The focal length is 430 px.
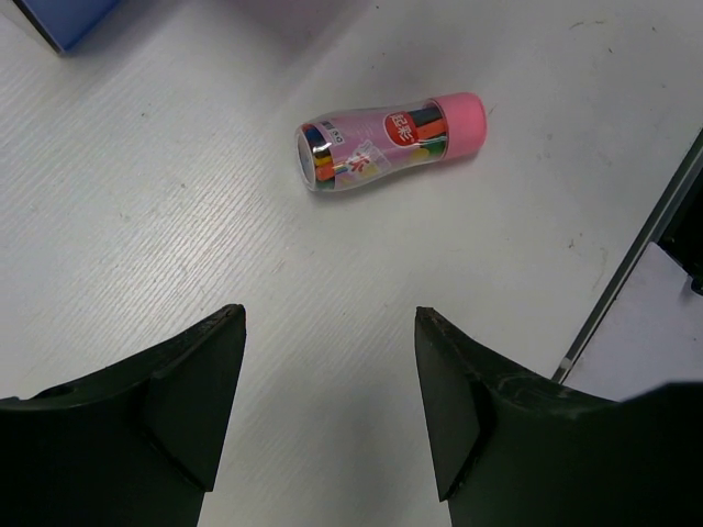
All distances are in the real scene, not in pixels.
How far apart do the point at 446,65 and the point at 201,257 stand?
0.232m

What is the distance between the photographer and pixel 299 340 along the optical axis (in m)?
0.288

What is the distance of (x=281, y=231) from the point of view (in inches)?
11.53

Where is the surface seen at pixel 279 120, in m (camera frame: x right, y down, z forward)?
(-0.044, -0.103, 0.300)

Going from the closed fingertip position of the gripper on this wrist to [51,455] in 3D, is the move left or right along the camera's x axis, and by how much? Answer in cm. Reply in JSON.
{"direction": "left", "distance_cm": 3.2}

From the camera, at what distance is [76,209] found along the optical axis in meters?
0.270

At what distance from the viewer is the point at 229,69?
297 millimetres

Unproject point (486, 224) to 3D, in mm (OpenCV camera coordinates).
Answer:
(106, -32, 321)

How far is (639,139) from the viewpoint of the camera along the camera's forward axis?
35.5 centimetres

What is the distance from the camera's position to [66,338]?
26.2 centimetres

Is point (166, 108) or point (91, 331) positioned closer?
point (91, 331)

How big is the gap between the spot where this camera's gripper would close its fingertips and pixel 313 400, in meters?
0.154

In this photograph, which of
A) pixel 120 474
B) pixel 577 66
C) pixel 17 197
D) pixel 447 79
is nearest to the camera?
pixel 120 474

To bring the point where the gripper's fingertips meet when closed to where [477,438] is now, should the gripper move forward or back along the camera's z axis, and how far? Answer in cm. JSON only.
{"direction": "back", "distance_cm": 7.1}

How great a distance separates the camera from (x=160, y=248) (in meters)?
0.277

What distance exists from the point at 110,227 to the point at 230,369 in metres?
0.190

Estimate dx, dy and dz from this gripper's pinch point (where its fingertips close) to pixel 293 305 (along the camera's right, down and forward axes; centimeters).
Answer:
(-2.8, 0.9, 14.0)

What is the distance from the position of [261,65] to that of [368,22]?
0.088 m

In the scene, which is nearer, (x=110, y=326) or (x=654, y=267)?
(x=110, y=326)

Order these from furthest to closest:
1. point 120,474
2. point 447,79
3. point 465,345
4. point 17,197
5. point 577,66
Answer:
point 577,66 > point 447,79 > point 17,197 > point 465,345 > point 120,474

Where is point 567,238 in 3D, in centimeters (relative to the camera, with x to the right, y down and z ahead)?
(17.4, -2.2, 33.3)

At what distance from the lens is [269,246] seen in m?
0.290

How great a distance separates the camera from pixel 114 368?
9.0 cm

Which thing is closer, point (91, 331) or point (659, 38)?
point (91, 331)

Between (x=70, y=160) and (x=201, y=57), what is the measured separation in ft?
0.361

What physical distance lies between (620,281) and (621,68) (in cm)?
18.0

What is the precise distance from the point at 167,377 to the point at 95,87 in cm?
27.1
